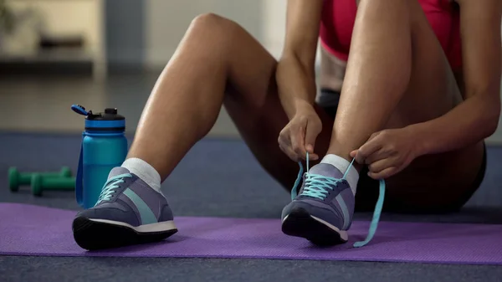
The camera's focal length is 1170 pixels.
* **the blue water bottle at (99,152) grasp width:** 4.0 inches
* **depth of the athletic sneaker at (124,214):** 88.1 inches
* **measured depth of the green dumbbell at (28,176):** 122.7 inches
